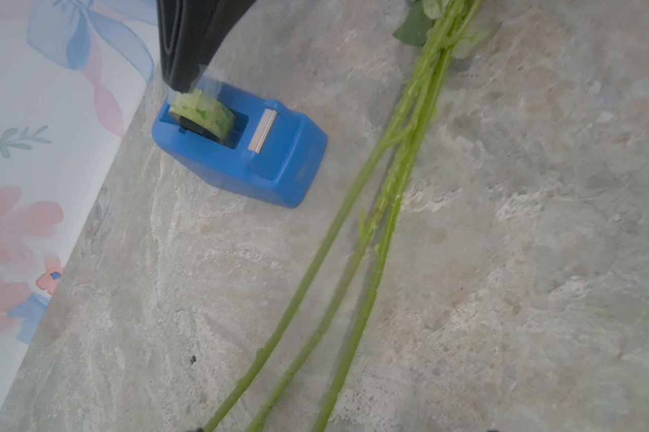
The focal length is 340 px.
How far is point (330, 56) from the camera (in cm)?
24.6
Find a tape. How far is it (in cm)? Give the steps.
Location: (203, 113)
Edge pixels: (172, 99), (233, 128)
Size in the image = sqrt((233 - 172)^2 + (128 - 99)^2) = 68 px
True size: about 4.0 cm
Depth = focal length * true size / size in the image = 340 * 4.0 / 68 = 20.0 cm
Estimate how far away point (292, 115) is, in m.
0.202
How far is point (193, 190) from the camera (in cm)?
28.0
